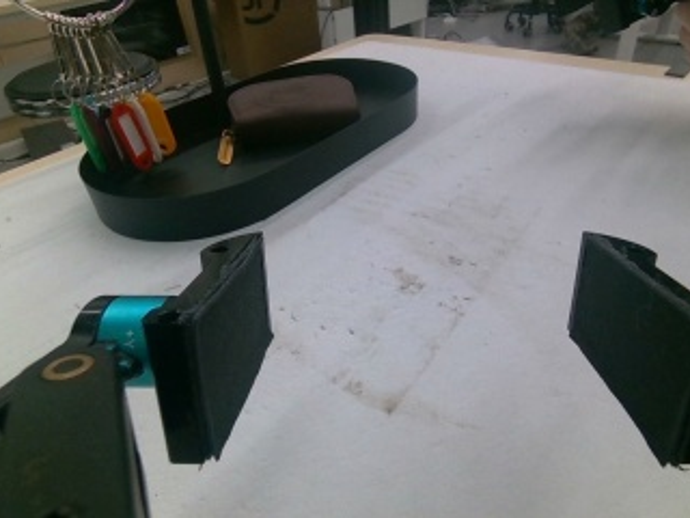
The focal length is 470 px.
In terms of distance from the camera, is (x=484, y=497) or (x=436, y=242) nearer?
(x=484, y=497)

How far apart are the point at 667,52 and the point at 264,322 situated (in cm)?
306.9

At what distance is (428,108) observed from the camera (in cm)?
43.2

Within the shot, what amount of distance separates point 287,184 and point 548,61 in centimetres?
38.9

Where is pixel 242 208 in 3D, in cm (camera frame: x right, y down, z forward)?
(-6.2, -3.1, 29.1)

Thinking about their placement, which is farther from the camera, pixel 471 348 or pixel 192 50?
pixel 192 50

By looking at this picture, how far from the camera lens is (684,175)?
11.91 inches

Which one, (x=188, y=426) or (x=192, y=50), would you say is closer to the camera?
(x=188, y=426)

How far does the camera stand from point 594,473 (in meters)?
0.155

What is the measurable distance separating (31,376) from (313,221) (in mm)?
233

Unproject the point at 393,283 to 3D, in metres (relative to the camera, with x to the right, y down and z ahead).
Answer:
(0.026, 0.013, 0.242)

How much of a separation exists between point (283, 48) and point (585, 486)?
2.652 meters

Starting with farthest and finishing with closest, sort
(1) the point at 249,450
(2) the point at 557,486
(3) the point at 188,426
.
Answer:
(1) the point at 249,450, (2) the point at 557,486, (3) the point at 188,426

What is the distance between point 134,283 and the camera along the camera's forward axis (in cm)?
26.3

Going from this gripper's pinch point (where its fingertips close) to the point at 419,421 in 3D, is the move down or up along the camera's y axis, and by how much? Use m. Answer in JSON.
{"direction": "down", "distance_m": 0.055}

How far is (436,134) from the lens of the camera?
38.5cm

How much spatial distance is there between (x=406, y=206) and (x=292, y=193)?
76 mm

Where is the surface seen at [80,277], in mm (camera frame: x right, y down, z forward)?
(-148, 10, 273)

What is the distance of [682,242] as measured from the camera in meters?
0.246

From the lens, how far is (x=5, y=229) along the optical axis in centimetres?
32.3

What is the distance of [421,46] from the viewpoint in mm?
609

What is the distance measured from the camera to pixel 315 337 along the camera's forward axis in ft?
0.718

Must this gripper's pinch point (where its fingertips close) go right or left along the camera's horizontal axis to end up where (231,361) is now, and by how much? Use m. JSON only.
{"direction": "left", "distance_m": 0.039}

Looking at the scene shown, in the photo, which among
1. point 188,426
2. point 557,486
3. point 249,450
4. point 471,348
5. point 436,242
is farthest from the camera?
point 436,242

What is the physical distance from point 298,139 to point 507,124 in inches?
7.01

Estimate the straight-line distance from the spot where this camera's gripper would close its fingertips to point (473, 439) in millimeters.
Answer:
88

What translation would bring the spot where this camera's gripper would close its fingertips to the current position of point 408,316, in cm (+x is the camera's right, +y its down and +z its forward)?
(1.3, 2.0, 11.1)
